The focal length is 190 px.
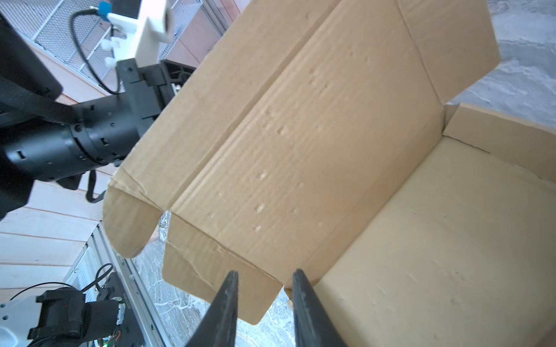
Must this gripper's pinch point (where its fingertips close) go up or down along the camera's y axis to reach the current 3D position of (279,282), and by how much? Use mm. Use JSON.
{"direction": "down", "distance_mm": 73}

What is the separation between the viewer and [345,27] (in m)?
0.162

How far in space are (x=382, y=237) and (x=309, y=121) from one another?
177 millimetres

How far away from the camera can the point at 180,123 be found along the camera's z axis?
0.154 metres

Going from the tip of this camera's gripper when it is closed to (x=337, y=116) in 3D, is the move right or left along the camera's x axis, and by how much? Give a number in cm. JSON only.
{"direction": "right", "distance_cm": 6.9}

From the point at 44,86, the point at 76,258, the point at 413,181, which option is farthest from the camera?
the point at 76,258

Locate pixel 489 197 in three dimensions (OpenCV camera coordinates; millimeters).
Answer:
(247, 29, 214)

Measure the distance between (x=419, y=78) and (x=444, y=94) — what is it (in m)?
0.043

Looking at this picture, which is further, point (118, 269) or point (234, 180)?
point (118, 269)

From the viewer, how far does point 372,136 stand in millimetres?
202

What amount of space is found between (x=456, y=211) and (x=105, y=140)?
0.367 meters

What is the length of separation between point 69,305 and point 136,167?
14.68 inches

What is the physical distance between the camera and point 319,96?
0.173 m

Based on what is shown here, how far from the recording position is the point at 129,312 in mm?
406

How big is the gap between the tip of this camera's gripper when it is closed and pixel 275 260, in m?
0.129

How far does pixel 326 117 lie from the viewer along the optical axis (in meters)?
0.181

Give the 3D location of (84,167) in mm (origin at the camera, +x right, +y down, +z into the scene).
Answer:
(-162, -1, 177)

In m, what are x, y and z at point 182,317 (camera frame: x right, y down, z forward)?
(-0.144, 0.246, 0.345)

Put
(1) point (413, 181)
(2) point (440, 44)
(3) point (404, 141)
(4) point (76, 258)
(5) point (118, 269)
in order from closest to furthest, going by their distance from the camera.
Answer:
(2) point (440, 44) < (3) point (404, 141) < (1) point (413, 181) < (5) point (118, 269) < (4) point (76, 258)

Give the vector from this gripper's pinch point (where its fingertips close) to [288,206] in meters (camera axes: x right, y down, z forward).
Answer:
(0.025, -0.015, 0.105)

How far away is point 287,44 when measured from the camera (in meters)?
0.156

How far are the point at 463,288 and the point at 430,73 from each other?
20.7 centimetres

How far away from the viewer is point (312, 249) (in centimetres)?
22.8

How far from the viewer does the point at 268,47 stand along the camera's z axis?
15.4 cm

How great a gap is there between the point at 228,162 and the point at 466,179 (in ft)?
0.905

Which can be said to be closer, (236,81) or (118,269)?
(236,81)
